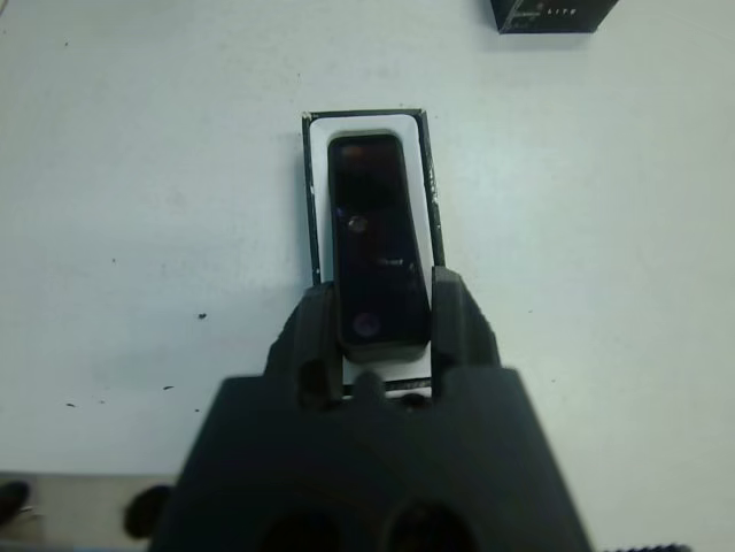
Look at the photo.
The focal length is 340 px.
[request] Distance of the spot at (365, 73) relative to the spot at (557, 292)?
a) 13.3 cm
b) 23.7 cm
c) 7.5 cm
[reply] a
[request] distance from camera to the spot at (207, 92)?
a) 31.1 cm
b) 14.9 cm
[reply] b
[request] Give the depth of the spot at (527, 238) relative to the camera.
a) 15.4 cm
b) 54.9 cm
c) 29.0 cm
[reply] a
[request] From where this photo was taken, how far away is the spot at (598, 363)?
a) 69.5 cm
b) 32.2 cm
c) 14.9 cm
d) 149.9 cm
[reply] c
[request] What's the camera's distance to the spot at (571, 329)?
a) 58.2 cm
b) 29.5 cm
c) 114.8 cm
d) 15.0 cm
[reply] d
[request] the depth at the spot at (557, 292)?
a) 15.2 cm
b) 10.8 cm
c) 30.1 cm
d) 21.3 cm
[reply] a
[request] what depth is the spot at (365, 73) at
a) 15.8 cm
b) 7.2 cm
[reply] a
[request] What's the camera depth reading for the spot at (31, 166)?
a) 24.6 cm
b) 13.7 cm
c) 43.9 cm
[reply] b
